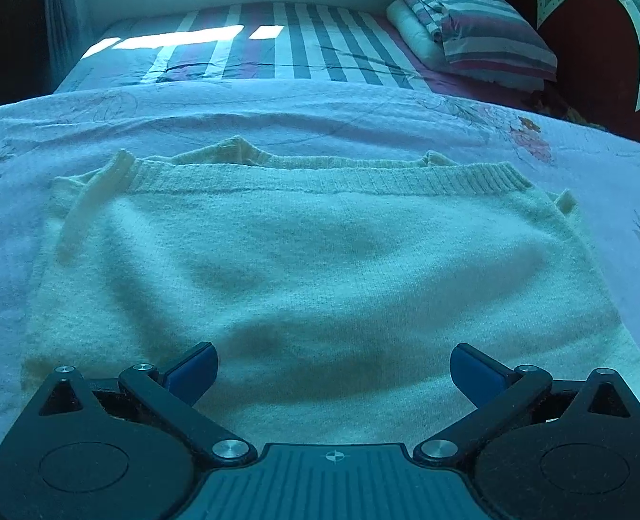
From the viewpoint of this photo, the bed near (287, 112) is 29.1 cm away.
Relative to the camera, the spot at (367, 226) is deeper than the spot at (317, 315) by 3.8 cm.
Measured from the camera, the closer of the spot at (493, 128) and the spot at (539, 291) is the spot at (539, 291).
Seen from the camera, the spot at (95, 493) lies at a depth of 4.0 cm.
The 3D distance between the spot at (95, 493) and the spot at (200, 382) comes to 9.0 cm.
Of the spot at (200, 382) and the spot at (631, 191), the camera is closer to the spot at (200, 382).
